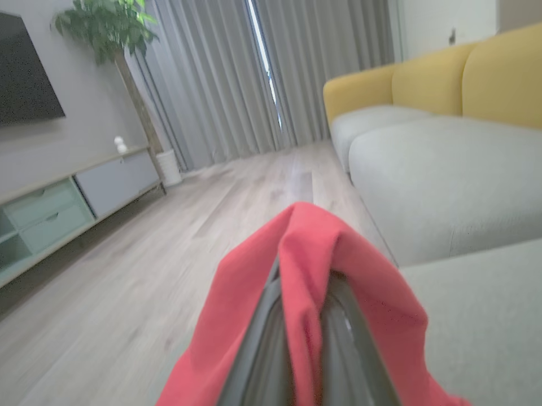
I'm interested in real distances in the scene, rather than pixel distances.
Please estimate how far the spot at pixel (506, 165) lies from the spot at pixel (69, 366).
Looks like 140.7 cm.
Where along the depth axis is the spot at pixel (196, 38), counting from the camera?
Roughly 335.0 cm from the viewpoint.
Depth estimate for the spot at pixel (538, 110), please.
I'd say 83.8 cm.
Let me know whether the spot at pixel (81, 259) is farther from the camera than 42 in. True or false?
True.
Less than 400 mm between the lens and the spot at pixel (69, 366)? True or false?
False.
